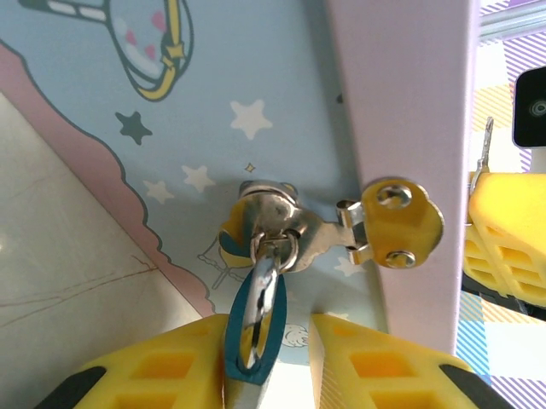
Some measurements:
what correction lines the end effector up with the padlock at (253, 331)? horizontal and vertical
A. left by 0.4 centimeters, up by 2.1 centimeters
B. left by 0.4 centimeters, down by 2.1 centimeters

A

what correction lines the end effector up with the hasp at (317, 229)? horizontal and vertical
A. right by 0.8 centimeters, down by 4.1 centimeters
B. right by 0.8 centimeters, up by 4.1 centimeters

B

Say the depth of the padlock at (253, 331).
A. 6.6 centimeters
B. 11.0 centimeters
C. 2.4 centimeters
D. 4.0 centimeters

A

